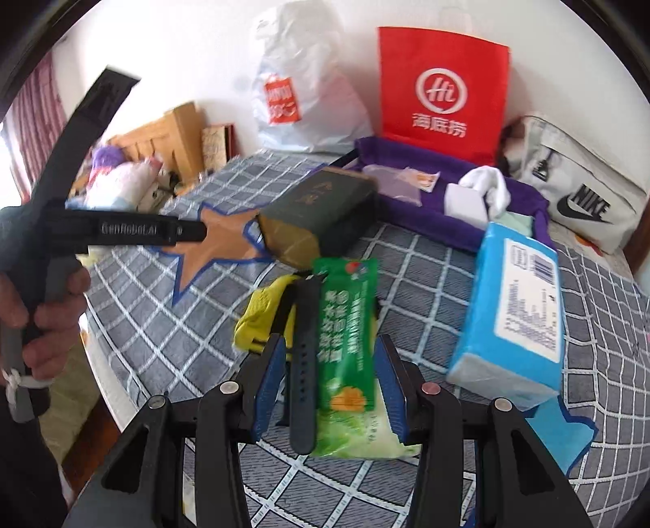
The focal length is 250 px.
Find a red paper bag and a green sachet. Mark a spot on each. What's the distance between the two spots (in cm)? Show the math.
Red paper bag: at (443, 81), depth ≈ 28.7 cm
Green sachet: at (346, 371), depth ≈ 15.5 cm
Offset in the image plane ≈ 42.3 cm
Depth offset = 28.7 − 15.5 = 13.2 cm
Total distance = √(offset in the image plane² + depth offset²) = √(42.3² + 13.2²) = 44.3 cm
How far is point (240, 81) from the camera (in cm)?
56.8
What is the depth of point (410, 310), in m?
0.22
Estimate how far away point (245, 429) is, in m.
0.06
